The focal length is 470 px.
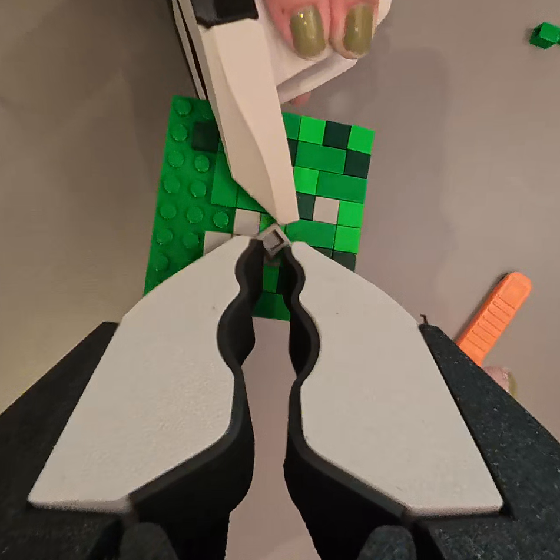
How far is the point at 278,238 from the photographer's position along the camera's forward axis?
147 millimetres

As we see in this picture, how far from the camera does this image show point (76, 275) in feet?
0.752

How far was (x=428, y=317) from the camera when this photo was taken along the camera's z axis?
0.828 feet

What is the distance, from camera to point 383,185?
245 mm

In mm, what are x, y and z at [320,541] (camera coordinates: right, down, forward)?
(21, 136, 247)

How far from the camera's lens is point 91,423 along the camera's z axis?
0.239 feet

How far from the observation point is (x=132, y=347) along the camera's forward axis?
0.287 ft

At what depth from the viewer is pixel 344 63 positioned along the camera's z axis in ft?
0.541

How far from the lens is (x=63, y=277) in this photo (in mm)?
229

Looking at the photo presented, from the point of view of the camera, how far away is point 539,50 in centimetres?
25.0

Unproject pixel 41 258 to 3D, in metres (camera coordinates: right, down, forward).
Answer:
(-0.115, -0.011, 0.227)

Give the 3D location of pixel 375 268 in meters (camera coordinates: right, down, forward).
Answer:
(0.049, -0.006, 0.248)
